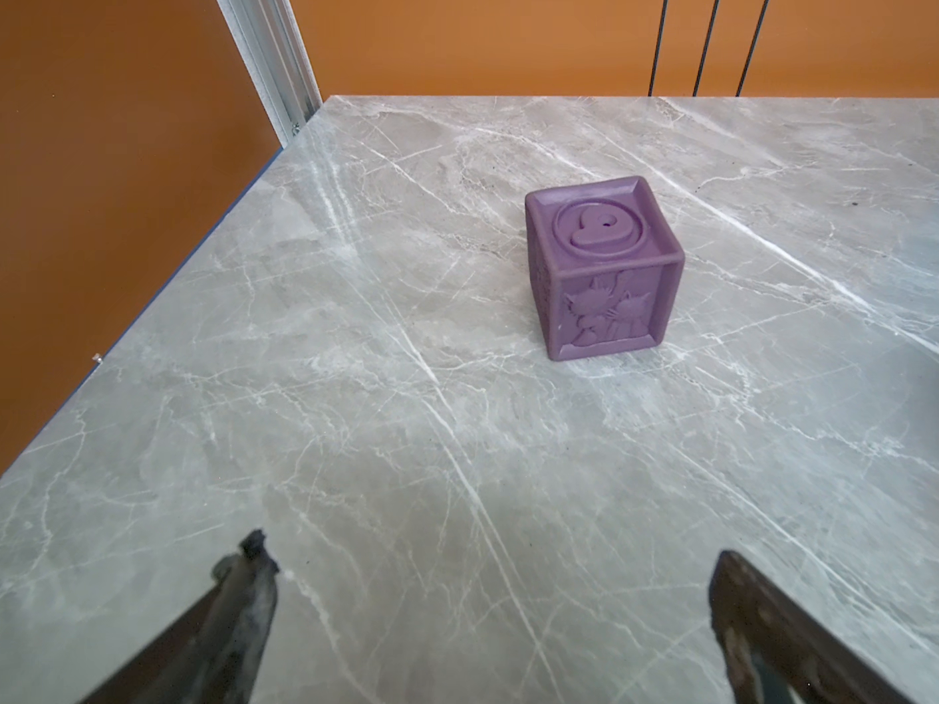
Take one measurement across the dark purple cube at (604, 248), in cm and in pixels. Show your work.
Real size ≈ 7.5 cm
Edge pixels: (595, 183), (620, 352)
Size in the image = √((620 - 595)² + (352 - 183)²) = 171 px
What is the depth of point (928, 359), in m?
0.20
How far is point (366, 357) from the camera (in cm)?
22.5
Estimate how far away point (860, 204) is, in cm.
26.6
